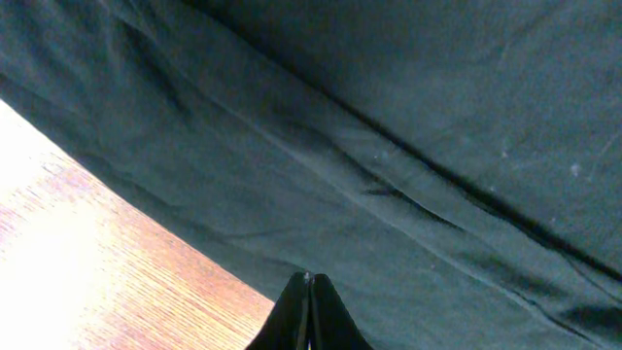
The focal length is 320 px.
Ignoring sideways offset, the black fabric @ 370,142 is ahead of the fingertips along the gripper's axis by 7.3 cm.
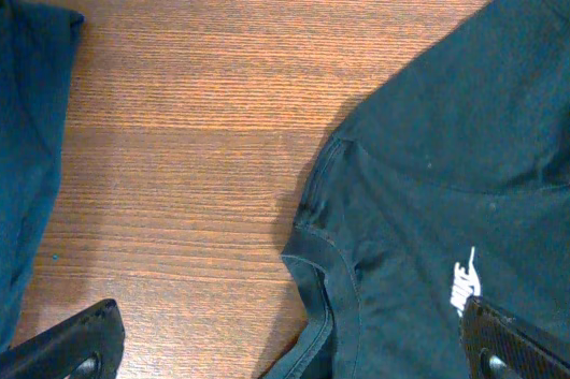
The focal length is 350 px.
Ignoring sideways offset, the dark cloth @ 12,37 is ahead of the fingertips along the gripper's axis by 15.5 cm.
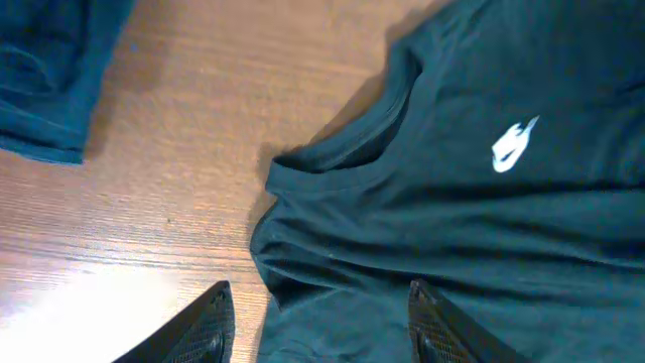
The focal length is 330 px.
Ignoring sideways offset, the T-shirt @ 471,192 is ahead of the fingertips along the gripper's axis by 17.9 cm.
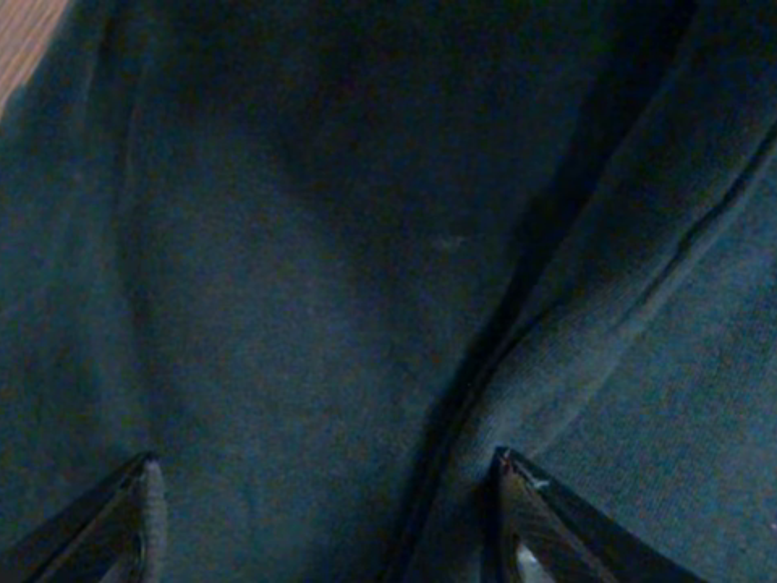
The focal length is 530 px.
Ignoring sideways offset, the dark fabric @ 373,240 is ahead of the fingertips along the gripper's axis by 3.7 cm.
